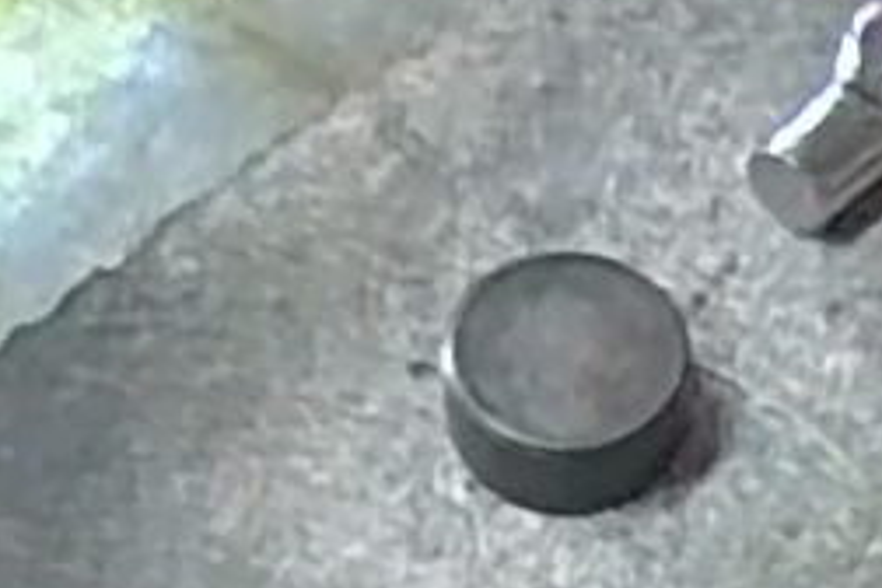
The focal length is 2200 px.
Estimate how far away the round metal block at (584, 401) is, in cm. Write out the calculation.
Edges: (568, 252), (568, 519)
Real size ≈ 4.3 cm
Size in pixels = 519 − 252 = 267 px
Distance from the camera = focal length × real size / size in pixels = 2200 × 4.3 / 267 = 35.4 cm
